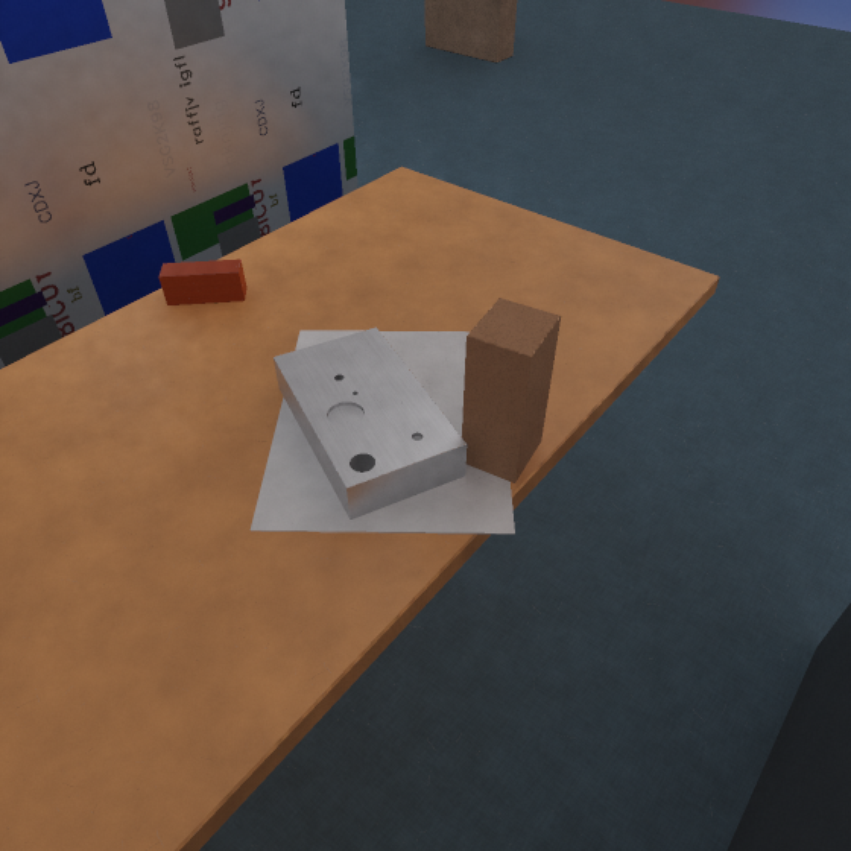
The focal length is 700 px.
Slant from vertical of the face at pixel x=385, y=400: 90°
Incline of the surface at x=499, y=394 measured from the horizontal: 90°
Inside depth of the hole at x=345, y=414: 0.4 cm
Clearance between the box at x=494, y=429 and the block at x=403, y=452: 0.5 cm
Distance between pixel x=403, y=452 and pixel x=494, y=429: 8.5 cm
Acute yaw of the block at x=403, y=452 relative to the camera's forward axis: 27°
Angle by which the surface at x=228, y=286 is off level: 90°
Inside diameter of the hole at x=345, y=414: 3.6 cm
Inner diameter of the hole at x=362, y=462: 2.3 cm
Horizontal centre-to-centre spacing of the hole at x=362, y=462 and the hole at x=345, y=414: 6.7 cm
